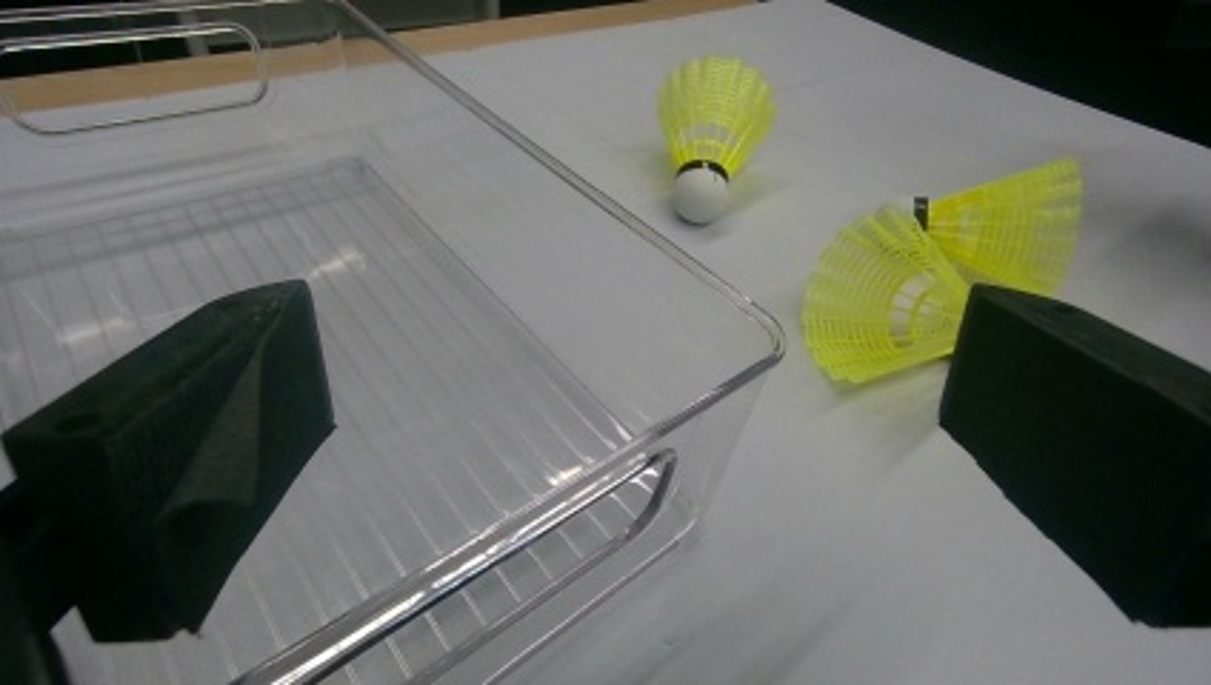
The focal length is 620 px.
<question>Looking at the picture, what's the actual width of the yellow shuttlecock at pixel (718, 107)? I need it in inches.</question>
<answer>around 2.0in</answer>
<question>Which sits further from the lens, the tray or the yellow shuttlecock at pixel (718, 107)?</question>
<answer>the yellow shuttlecock</answer>
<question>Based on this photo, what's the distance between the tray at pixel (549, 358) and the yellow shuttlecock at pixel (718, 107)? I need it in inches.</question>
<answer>around 6.5in</answer>
